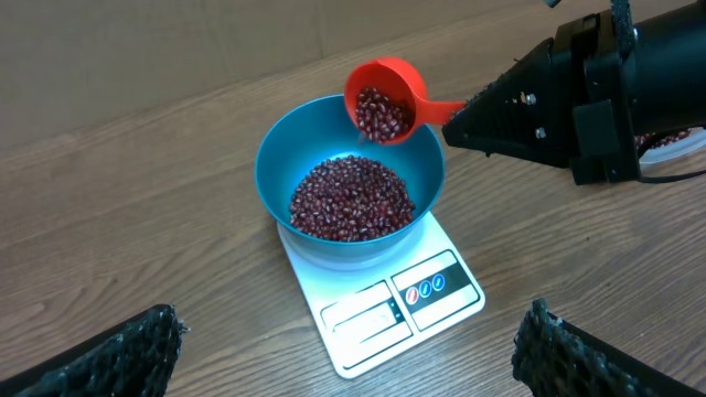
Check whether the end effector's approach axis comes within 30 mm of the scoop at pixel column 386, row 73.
no
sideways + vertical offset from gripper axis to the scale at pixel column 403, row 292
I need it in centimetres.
Shift 4.6 cm to the right and 15.3 cm down.
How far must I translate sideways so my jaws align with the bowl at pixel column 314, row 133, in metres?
It's 0.041 m to the left.
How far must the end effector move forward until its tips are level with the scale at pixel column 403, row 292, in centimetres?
The scale at pixel column 403, row 292: 19.1 cm.
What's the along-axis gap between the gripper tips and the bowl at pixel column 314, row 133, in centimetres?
29.6 cm from the fingertips.
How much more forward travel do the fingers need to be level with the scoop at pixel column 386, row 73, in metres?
The scoop at pixel column 386, row 73: 0.199 m.
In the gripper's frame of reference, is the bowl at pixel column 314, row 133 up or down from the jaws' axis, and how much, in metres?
The up/down move of the end effector in its own frame that lines it up with the bowl at pixel column 314, row 133 is 0.032 m down.
